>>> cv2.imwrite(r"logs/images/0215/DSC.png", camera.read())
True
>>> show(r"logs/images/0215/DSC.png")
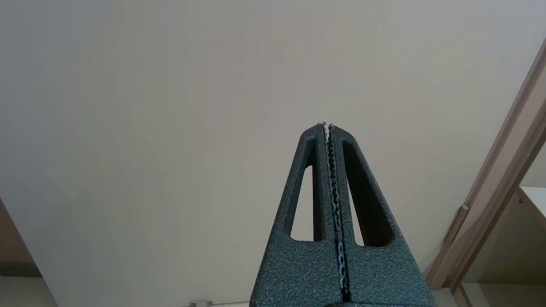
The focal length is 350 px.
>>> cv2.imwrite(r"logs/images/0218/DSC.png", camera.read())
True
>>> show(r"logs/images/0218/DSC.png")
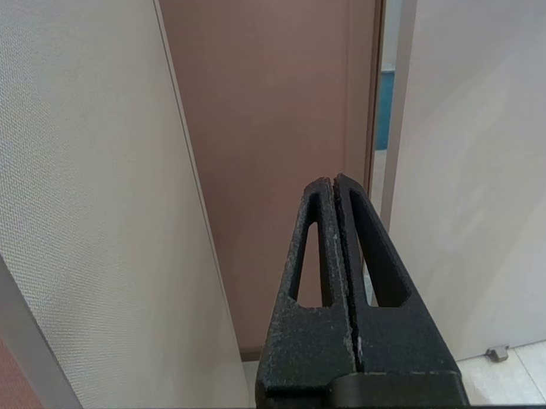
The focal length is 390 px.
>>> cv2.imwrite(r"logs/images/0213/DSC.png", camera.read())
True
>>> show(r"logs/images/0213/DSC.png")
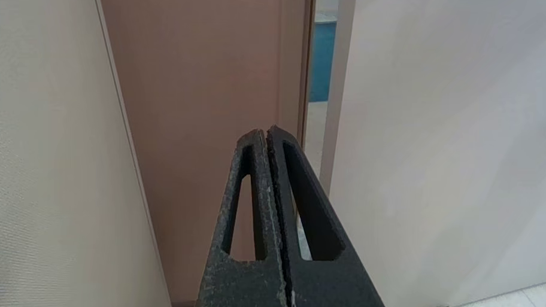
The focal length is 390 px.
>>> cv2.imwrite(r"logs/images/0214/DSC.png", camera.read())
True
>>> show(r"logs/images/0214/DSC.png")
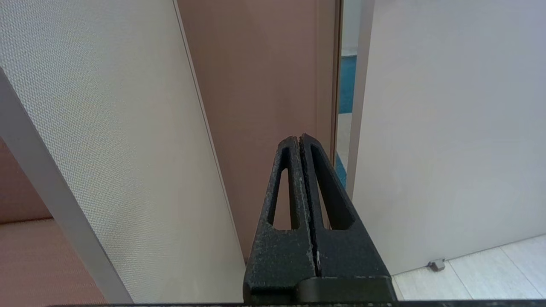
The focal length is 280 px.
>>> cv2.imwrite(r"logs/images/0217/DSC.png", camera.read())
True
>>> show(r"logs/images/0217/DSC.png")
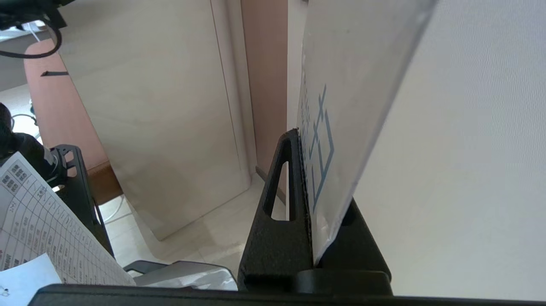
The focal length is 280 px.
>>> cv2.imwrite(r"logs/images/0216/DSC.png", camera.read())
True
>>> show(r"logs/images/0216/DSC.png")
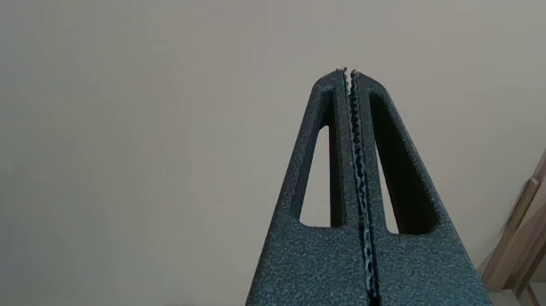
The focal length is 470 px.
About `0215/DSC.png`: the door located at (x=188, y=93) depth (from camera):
19.9 inches
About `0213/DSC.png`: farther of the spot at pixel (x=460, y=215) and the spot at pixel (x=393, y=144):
the spot at pixel (x=460, y=215)
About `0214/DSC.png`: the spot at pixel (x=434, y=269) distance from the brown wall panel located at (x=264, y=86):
31.6 inches
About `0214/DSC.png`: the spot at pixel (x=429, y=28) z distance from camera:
19.7 inches
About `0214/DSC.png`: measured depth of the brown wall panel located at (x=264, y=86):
26.0 inches
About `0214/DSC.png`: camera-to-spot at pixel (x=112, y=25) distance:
9.6 inches
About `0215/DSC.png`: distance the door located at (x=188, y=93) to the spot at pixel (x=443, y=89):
15.5 inches
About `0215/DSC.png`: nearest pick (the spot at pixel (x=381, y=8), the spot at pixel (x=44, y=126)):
the spot at pixel (x=381, y=8)
